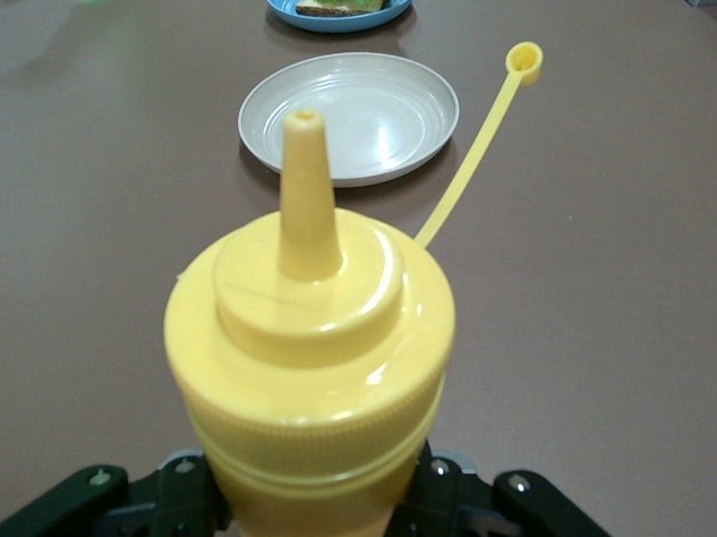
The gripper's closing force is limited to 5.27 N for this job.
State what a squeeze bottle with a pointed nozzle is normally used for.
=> It is used for dispensing sauces or condiments such as mustard.
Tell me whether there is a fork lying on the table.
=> No, no fork is visible.
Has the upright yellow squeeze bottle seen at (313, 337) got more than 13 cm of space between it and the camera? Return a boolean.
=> false
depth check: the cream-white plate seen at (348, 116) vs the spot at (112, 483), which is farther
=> I'd go with the cream-white plate seen at (348, 116).
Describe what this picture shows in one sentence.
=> A gripper is at a yellow squeeze bottle on a grey-brown surface, with an empty pale plate behind it and part of a blue plate holding food farther back.
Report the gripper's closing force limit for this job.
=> 5.27 N
